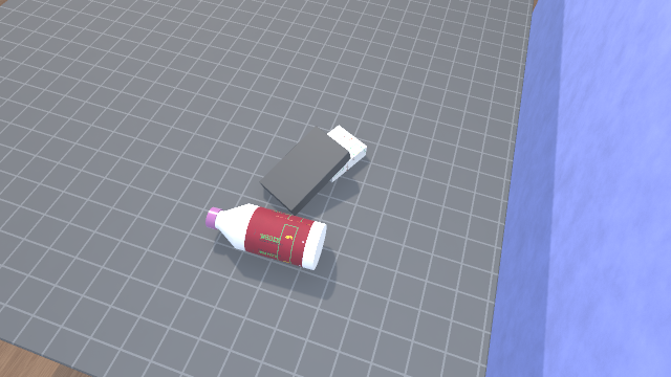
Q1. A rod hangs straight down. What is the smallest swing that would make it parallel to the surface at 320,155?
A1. 74°

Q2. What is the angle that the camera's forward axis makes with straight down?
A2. 34°

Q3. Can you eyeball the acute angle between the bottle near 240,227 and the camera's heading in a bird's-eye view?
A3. 77°

